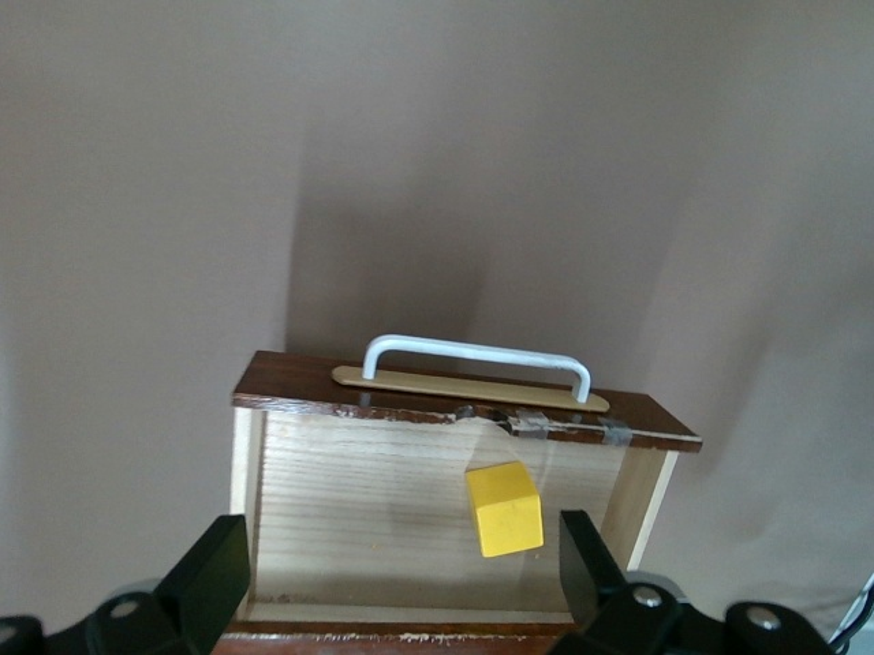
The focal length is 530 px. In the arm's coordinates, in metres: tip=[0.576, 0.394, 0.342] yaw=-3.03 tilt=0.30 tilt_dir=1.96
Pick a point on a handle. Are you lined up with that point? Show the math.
Handle: pixel (389, 341)
Going straight down, the gripper lands at: (391, 248)
Gap right in the image ≈ -0.004 m
Gap up in the image ≈ -0.029 m
Image right, in the arm's axes = (cos(yaw), sin(yaw)) = (cos(-3.03), sin(-3.03)) = (-0.994, -0.111)
Image up, in the arm's axes = (-sin(yaw), cos(yaw)) = (0.111, -0.994)
Move = gap right * image right + gap up * image up = -0.004 * (-0.994, -0.111) + (-0.029) * (0.111, -0.994) = (0.001, 0.029) m
Target = tip + move = (0.576, 0.394) + (0.001, 0.029) = (0.577, 0.423) m
Distance to move = sqrt(0.001^2 + 0.029^2) = 0.029 m
Lined up (within 0.02 m)? 0.029 >= 0.02, so no
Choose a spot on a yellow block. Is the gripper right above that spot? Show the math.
Yellow block: pixel (505, 498)
Going straight down, the gripper lands at: (391, 248)
Gap right in the image ≈ 0.076 m
Gap up in the image ≈ -0.153 m
Image right, in the arm's axes = (cos(yaw), sin(yaw)) = (cos(-3.03), sin(-3.03)) = (-0.994, -0.111)
Image up, in the arm's axes = (-sin(yaw), cos(yaw)) = (0.111, -0.994)
Move = gap right * image right + gap up * image up = 0.076 * (-0.994, -0.111) + (-0.153) * (0.111, -0.994) = (-0.093, 0.144) m
Target = tip + move = (0.576, 0.394) + (-0.093, 0.144) = (0.483, 0.538) m
Distance to move = sqrt((-0.093)^2 + 0.144^2) = 0.171 m
Lined up (within 0.02 m)? 0.171 >= 0.02, so no
